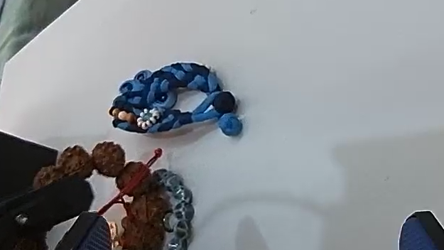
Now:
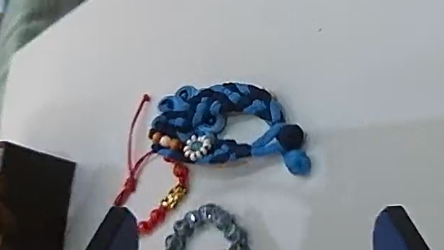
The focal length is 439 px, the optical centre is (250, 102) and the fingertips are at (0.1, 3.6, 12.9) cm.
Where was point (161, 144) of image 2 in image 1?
[119, 118]
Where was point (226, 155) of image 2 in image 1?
[172, 122]
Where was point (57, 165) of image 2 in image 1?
[42, 153]
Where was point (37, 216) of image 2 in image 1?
[23, 199]
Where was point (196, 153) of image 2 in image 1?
[146, 123]
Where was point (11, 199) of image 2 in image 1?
out of view
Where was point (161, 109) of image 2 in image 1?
[122, 90]
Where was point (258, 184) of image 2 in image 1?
[200, 147]
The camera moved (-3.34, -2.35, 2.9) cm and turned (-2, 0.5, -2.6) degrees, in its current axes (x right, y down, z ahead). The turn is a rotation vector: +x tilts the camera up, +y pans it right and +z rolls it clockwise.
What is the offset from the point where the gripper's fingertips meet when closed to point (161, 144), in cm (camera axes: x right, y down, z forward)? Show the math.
Match in image 1: (119, 118)
Lens distortion: small
Without the rotation = (119, 118) rotated by (2, -0.5, 2.6) degrees = (115, 97)
Disparity in y = 97 - 144 = -47 px
Pixels from centre = 97 - 102 = -5 px
Depth = (focal length * move down - pixels from centre * move ahead) / disparity = (439 * (-2.35) - (-5) * 2.9) / (-47) = (-1031.65 - (-14.5)) / (-47) = -1017.15 / (-47) = 21.6 cm
Right of the camera = (x - centre x) * depth / focal length = (161 - 250) * 21.6 / 439 = -4.4 cm
Down from the camera = (y - centre y) * depth / focal length = (144 - 102) * 21.6 / 439 = 2.1 cm
From the fingertips = (right, down, depth) - fingertips = (-4.4, 2.1, 21.6) - (0.1, 3.6, 12.9) = (-4.5, -1.5, 8.7) cm
Would closing now pinch that exact spot? no
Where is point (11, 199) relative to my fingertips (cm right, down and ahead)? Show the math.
Match in image 1: out of view, so can't triangulate
Depth ~ 24.8 cm
Right of the camera ~ -15.4 cm
Down from the camera ~ 6.3 cm
From the fingertips = (right, down, depth) - fingertips = (-15.4, 6.3, 24.8) - (0.1, 3.6, 12.9) = (-15.5, 2.7, 11.9) cm
Would closing now pinch that exact spot? no
